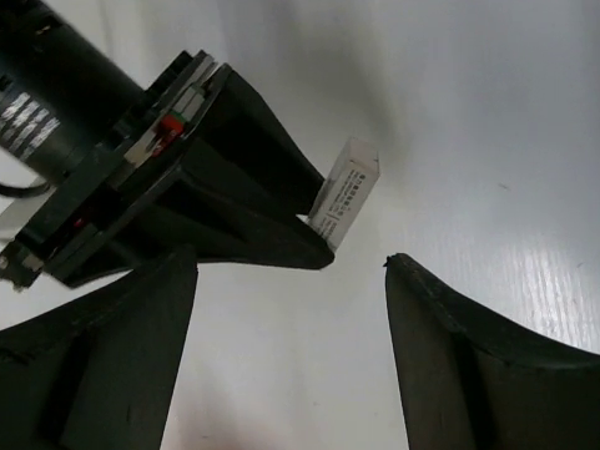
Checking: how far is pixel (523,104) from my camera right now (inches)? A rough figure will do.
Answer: 10
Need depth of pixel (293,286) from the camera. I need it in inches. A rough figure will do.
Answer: 14
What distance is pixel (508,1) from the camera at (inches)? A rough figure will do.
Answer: 10
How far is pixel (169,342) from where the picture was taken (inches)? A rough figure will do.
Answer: 5
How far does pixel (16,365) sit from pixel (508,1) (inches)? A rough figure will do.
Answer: 11
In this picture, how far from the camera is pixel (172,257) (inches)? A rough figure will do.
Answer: 5
